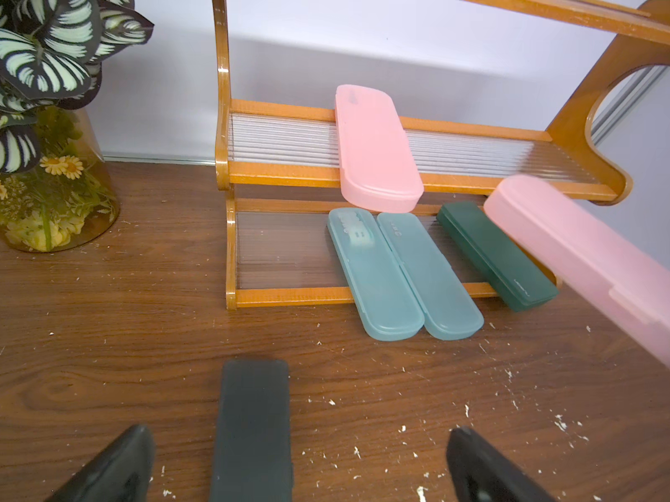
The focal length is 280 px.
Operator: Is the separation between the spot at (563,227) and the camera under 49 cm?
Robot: Yes
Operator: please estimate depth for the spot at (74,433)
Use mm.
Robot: 224 mm
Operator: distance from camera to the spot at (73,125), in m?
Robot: 0.303 m
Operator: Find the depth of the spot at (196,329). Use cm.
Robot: 31.3 cm
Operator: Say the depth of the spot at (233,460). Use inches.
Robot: 8.7 in
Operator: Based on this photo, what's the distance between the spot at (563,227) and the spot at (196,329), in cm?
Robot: 35.3 cm
